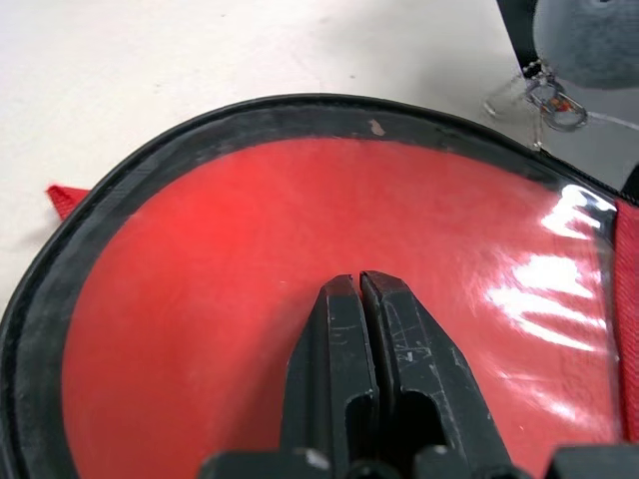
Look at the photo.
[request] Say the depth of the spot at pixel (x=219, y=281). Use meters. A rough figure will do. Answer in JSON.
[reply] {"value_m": 0.11}
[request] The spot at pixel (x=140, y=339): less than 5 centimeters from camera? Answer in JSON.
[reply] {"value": false}
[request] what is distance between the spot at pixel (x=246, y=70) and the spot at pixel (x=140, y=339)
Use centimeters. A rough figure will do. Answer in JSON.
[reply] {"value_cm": 14}
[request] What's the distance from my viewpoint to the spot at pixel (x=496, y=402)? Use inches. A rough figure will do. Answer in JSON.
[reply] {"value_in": 4}
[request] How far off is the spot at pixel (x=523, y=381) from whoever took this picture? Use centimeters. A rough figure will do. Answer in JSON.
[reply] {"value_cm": 10}
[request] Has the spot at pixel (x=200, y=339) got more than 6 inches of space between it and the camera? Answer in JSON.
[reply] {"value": false}
